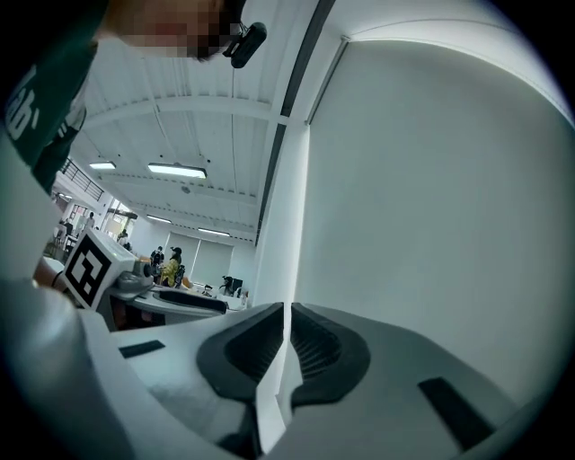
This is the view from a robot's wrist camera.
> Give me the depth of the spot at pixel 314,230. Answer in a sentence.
It's 51.2 centimeters away.
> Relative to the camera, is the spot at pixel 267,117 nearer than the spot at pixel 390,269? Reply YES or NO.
NO.
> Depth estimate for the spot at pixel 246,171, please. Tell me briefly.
Around 199.2 centimeters.
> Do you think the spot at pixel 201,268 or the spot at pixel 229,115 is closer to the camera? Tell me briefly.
Should be the spot at pixel 229,115.
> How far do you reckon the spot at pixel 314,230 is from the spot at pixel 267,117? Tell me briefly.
roughly 122.3 centimeters
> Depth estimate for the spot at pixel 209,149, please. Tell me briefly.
Roughly 159.9 centimeters.
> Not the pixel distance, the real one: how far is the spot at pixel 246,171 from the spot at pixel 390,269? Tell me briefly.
About 223.7 centimeters.
